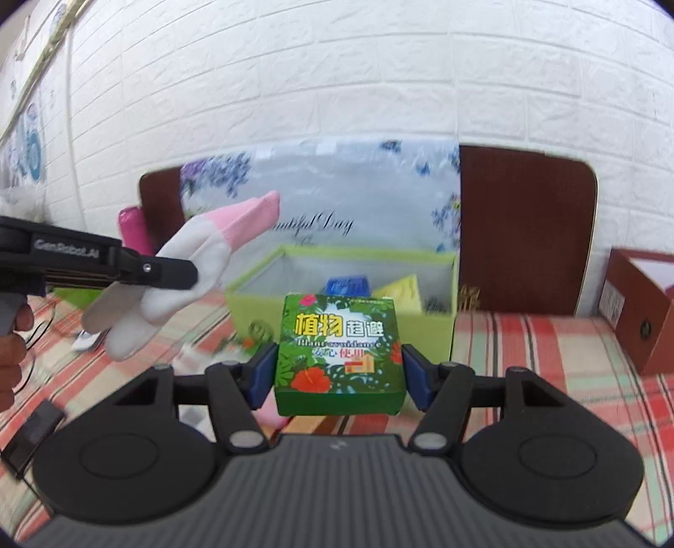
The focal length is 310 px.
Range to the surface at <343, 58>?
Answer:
384 mm.
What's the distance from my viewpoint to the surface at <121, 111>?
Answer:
542 mm.
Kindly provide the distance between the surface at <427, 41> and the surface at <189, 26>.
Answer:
449 mm.
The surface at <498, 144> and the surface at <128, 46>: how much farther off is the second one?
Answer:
96 mm.
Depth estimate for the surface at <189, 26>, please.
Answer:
416 mm.
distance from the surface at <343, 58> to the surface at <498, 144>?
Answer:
255 mm.
